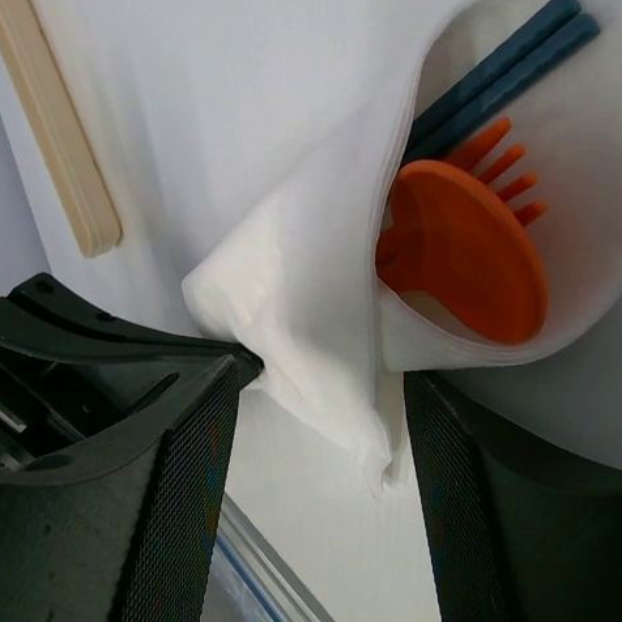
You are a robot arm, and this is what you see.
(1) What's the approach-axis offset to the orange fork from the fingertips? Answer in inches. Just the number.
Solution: 0.4
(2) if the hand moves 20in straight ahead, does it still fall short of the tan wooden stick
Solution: no
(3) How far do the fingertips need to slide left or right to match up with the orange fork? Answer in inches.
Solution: right 1.3
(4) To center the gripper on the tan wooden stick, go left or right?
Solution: left
